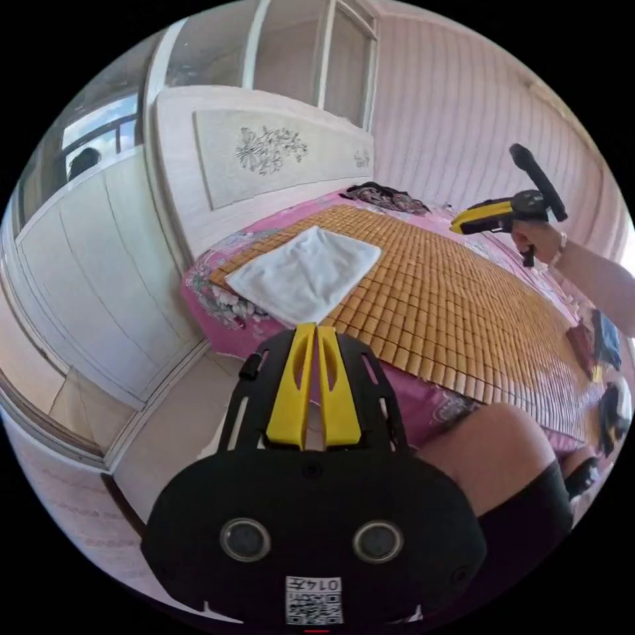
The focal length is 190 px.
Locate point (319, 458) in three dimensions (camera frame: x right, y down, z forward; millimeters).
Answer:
(0, 42, 49)

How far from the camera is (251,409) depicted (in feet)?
0.22

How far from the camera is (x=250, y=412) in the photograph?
6.7 centimetres

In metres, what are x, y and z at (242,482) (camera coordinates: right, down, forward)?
(-0.023, 0.047, 0.040)

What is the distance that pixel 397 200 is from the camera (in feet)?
3.89

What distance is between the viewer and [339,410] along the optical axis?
0.07 meters

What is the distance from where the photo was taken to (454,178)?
1392mm

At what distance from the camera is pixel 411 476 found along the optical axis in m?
0.04

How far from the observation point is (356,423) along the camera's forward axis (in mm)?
65

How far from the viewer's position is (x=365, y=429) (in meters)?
0.06

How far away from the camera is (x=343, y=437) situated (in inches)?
2.38

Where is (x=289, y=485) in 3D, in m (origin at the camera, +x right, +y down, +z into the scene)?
(-0.008, 0.047, 0.041)
